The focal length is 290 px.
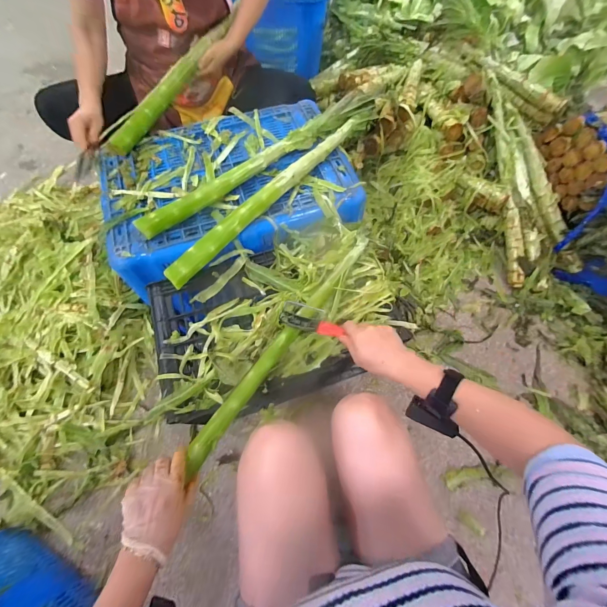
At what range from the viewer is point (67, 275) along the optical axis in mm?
808

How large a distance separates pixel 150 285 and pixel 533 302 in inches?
44.14

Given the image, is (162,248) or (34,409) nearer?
(162,248)

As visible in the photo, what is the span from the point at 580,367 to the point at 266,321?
949mm

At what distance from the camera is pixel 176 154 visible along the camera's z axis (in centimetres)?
71.1

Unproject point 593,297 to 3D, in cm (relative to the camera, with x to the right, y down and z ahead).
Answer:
(93.5, -2.0, 92.8)

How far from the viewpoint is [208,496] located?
0.728 meters

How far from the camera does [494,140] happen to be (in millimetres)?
910

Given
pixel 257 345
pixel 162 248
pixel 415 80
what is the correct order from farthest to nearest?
pixel 415 80, pixel 162 248, pixel 257 345

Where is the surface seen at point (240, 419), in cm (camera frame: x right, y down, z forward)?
(-17.2, 31.6, 78.4)

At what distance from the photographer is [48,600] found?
55.4 centimetres

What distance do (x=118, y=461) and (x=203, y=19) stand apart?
1.174 meters

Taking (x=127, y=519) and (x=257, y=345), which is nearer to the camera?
(x=127, y=519)

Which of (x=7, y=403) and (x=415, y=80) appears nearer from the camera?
(x=7, y=403)

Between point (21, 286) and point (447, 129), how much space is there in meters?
1.312

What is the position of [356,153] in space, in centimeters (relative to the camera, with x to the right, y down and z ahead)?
(16.4, -46.2, 88.7)

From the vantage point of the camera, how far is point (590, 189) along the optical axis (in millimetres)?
838

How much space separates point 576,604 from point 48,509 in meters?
1.007

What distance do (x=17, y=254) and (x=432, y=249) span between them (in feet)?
4.154

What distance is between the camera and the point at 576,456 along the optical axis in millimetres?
285

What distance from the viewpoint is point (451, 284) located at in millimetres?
970

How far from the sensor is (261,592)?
14.84 inches

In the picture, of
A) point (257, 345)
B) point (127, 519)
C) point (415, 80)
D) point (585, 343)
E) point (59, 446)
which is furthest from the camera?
point (415, 80)
